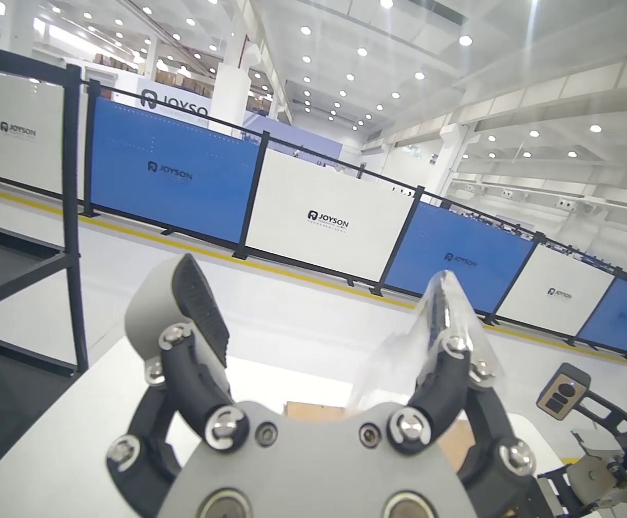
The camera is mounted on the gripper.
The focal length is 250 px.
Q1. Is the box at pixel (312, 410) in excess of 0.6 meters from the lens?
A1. no

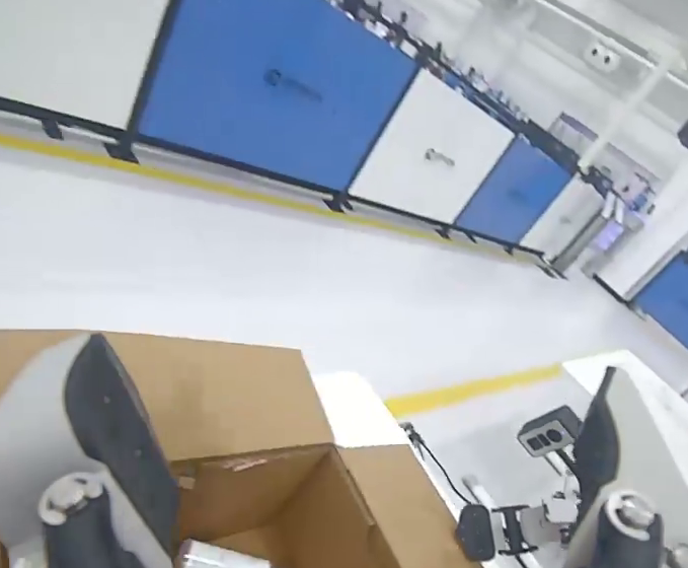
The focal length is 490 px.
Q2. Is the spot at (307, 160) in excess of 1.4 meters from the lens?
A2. yes

